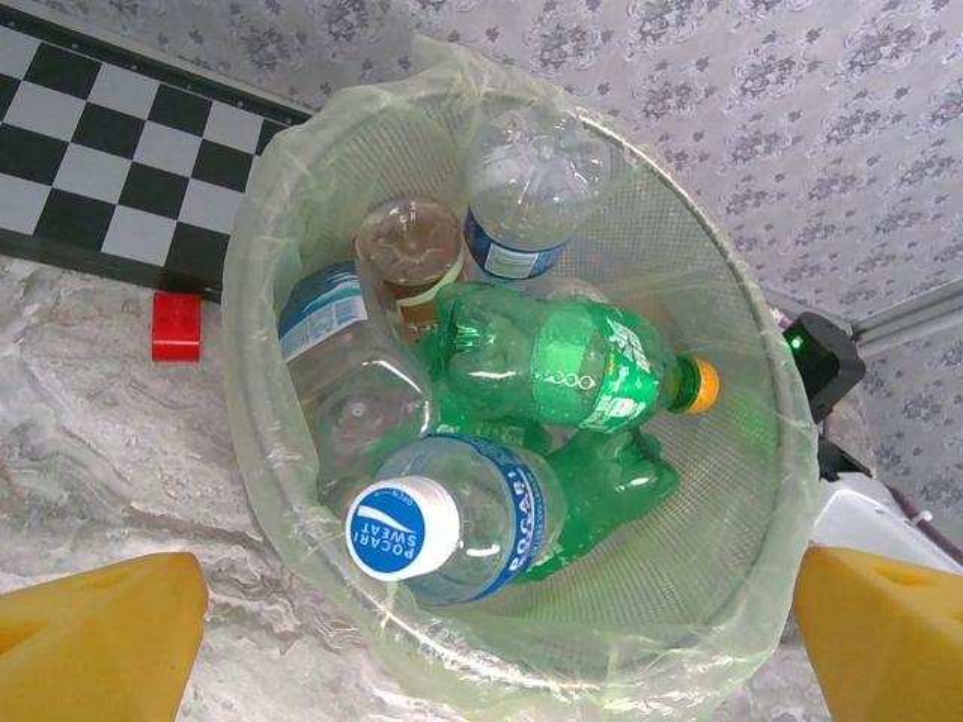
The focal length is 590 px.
Operator: To get the blue label at column 385, row 522 sharp after focusing on the green bottle at column 580, row 364, would the focus have to move closer in?
Options: no | yes
Robot: yes
Operator: If the column index for the blue label at column 385, row 522 were accidentally copied from the small red block at column 175, row 334, would it be too small or too large, with columns numbered left to right?
Options: too small | too large
Robot: too small
Operator: With only the camera's flash lighting them and equally reflective surfaces, which should I tell someone will look dimmer, the green bottle at column 580, row 364 or the blue label at column 385, row 522?
Options: the green bottle | the blue label
Robot: the green bottle
Operator: Measuring distance in pixels from the image's bottom edge, which of the small red block at column 175, row 334 or the blue label at column 385, row 522 is closer?
Options: the small red block | the blue label
Robot: the blue label
Operator: Compared with the blue label at column 385, row 522, is the green bottle at column 580, row 364 the object that calls for a narrower grip from the robot hand?
Options: no | yes
Robot: no
Operator: If the checkered board at column 128, row 154 were pushed a little toward the right edge of the frame, would it get farther from the centre?
Options: yes | no
Robot: no
